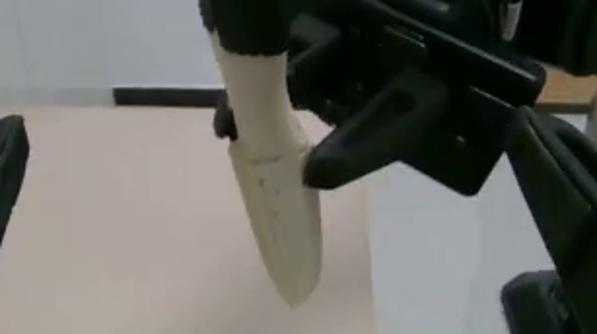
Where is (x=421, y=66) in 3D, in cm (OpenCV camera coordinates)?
(4.4, -3.6, 24.1)

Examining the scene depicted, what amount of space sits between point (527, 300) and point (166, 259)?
37.1 cm

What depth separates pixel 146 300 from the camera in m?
0.639

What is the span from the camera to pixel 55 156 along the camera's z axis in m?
0.897

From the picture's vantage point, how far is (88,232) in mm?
744

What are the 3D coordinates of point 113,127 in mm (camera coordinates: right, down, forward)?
(-293, -62, 983)

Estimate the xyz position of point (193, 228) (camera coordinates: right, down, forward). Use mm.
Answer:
(-130, 75, 767)

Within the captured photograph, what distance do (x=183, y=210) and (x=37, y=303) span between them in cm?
23.1

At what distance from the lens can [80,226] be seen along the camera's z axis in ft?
2.482

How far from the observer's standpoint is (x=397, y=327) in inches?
66.37

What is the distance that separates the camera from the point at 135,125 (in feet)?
3.259

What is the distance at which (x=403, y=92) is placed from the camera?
231 mm

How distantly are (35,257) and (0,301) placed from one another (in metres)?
0.083

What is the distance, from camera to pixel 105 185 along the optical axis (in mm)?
834

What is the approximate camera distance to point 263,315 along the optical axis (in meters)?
0.632
